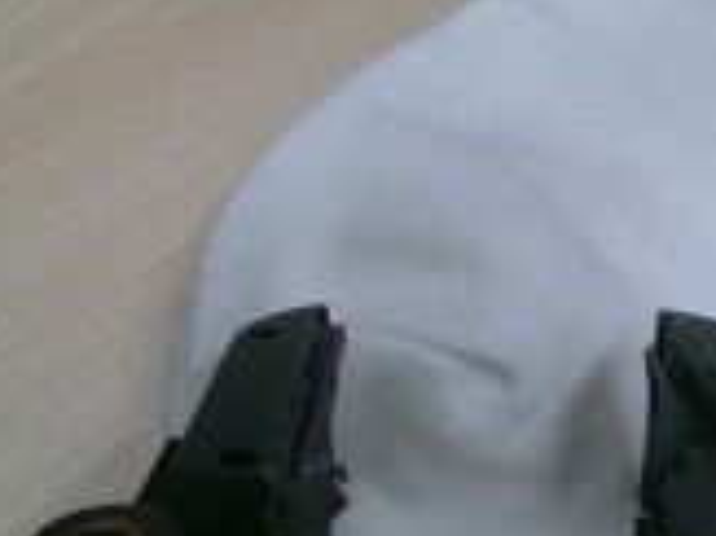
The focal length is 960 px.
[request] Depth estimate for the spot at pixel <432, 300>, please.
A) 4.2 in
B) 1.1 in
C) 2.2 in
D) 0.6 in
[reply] A) 4.2 in
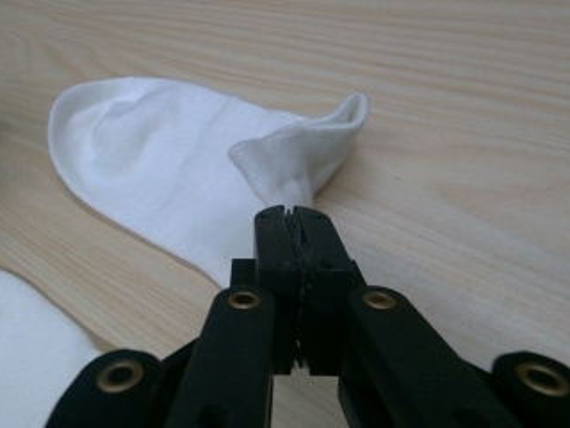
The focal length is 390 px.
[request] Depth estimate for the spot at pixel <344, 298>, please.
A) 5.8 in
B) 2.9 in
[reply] B) 2.9 in
